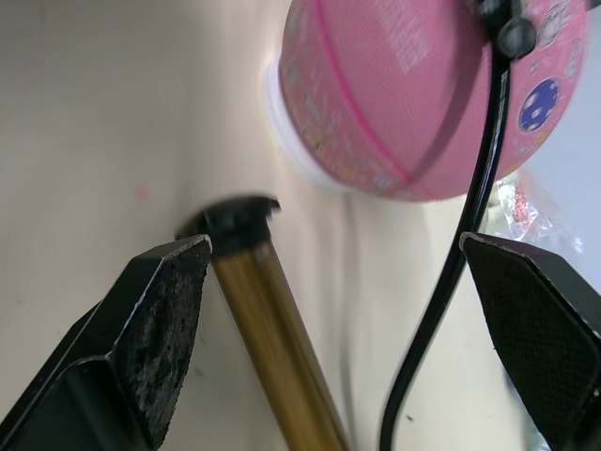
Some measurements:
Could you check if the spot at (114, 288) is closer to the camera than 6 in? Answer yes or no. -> Yes.
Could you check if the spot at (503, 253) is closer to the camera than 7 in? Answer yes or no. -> Yes.
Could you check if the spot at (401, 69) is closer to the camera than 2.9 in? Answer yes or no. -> No.
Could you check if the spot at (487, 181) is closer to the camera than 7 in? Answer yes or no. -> Yes.
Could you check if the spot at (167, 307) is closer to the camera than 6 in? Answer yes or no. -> Yes.
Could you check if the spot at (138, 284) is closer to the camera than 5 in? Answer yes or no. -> Yes.
